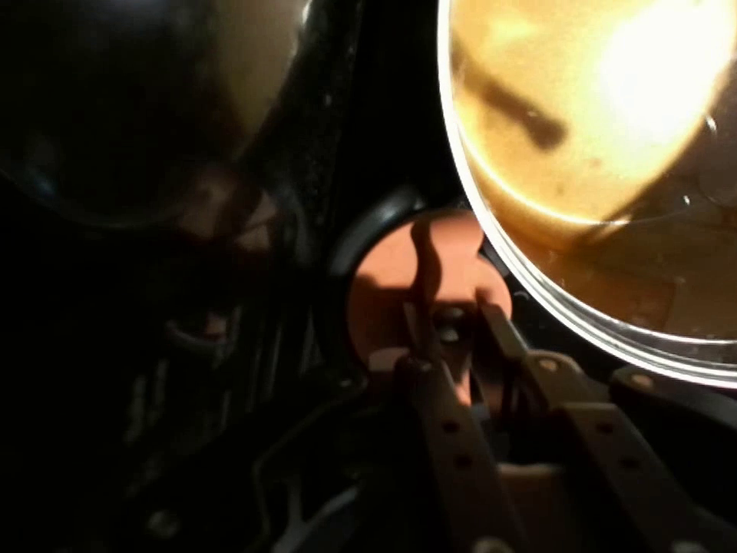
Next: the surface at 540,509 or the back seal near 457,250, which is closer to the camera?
the surface at 540,509
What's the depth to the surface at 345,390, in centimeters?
11.6 cm
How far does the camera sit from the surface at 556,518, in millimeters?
87 mm
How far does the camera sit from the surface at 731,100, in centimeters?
27.8 cm
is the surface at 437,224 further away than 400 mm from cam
no
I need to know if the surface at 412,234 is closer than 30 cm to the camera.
yes
